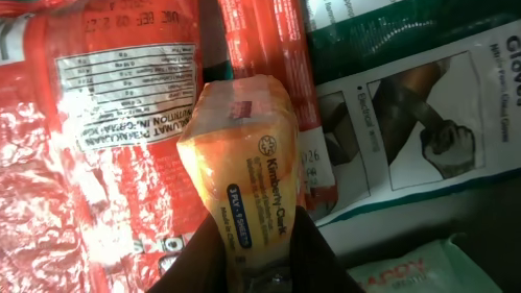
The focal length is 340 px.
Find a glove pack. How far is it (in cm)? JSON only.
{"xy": [458, 96], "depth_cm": 12.5}
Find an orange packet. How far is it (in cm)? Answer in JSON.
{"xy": [241, 152], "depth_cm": 6.8}
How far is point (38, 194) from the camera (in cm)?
11.1
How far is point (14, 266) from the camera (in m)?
0.117
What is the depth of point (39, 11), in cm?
11.3
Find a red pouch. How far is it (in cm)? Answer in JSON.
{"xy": [72, 105], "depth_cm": 10.5}
